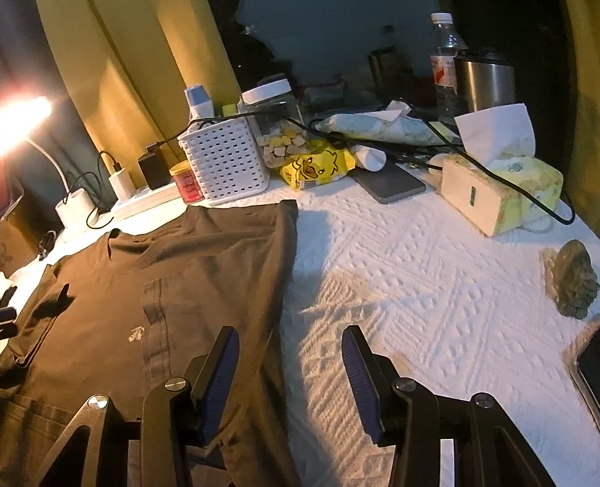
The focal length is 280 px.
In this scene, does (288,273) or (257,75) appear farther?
(257,75)

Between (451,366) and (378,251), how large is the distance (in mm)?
120

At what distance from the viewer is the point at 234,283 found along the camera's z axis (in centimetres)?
23.4

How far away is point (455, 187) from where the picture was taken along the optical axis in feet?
0.80

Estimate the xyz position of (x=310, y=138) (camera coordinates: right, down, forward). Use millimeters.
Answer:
(14, -140, 348)

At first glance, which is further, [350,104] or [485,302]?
[350,104]

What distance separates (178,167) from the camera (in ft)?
1.31

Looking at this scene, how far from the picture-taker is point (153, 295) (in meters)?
0.25

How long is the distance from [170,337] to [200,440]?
166mm

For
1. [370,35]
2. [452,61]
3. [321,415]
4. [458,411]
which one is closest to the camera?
[458,411]

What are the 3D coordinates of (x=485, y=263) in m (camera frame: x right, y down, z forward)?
(0.155, 0.014, 0.192)

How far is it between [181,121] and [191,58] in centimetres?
14.3

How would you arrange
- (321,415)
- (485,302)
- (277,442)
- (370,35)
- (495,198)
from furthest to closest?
(370,35), (495,198), (485,302), (321,415), (277,442)

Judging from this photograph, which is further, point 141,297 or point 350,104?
point 350,104

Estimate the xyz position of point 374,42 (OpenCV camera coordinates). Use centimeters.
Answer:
(18.8, -50.2, 53.0)

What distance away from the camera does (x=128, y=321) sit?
0.23 m

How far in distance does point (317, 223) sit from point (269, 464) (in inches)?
9.06

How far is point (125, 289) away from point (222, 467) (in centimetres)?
23.6

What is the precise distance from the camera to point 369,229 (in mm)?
261

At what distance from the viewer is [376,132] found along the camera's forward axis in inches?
12.33

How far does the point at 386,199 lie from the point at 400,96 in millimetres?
451

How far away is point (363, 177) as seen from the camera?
33.6cm

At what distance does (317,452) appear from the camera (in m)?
0.12
